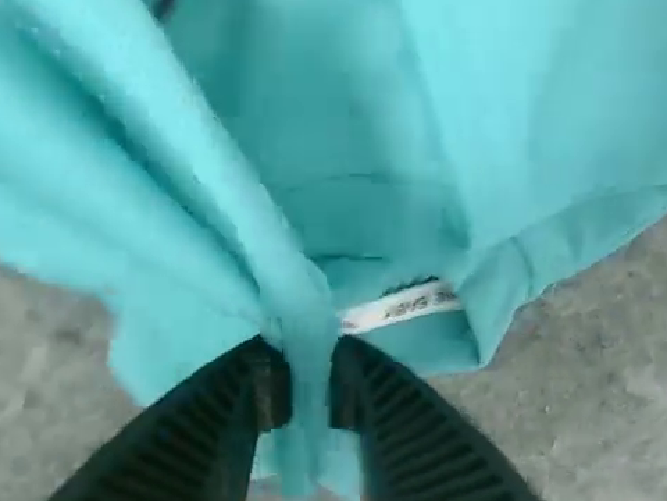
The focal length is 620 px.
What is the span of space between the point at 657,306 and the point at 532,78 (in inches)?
3.00

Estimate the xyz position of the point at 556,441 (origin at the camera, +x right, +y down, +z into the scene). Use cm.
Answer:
(6.6, 5.7, 18.7)

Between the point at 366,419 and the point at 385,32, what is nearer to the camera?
the point at 366,419

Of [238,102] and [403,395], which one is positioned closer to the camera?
[403,395]

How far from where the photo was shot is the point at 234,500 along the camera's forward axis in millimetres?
101

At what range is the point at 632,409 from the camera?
0.186 metres

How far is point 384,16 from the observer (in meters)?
0.141

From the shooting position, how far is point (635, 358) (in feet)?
0.591

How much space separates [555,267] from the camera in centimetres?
16.1

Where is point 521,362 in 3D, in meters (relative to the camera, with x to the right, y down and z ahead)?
(0.053, 0.032, 0.177)

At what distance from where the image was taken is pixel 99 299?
0.521 feet

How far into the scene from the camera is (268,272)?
0.412 feet

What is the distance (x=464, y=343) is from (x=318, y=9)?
89 millimetres

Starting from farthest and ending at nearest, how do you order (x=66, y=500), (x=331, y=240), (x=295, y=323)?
1. (x=331, y=240)
2. (x=295, y=323)
3. (x=66, y=500)

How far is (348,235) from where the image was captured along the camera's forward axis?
155mm

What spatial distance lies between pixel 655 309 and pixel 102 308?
0.491 ft

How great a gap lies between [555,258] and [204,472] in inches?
4.12
